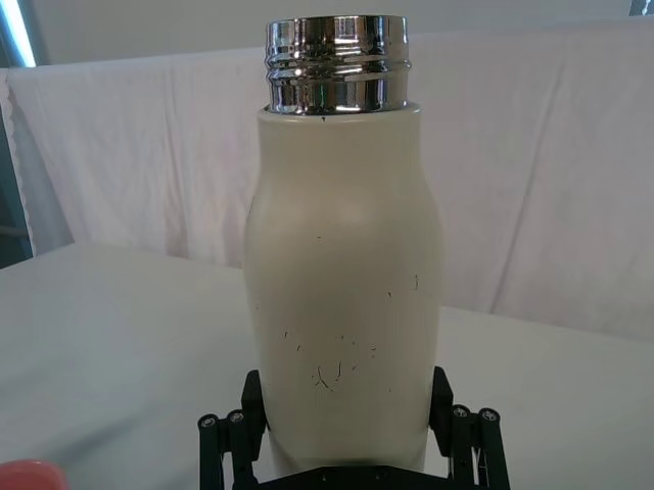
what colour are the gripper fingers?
Black
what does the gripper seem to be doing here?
It seems to be grasping a bottle, with a finger on either side of it.
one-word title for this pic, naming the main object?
Bottle
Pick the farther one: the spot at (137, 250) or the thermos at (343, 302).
The spot at (137, 250)
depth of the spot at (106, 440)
Roughly 0.315 m
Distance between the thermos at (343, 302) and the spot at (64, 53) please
Roughly 1.097 m
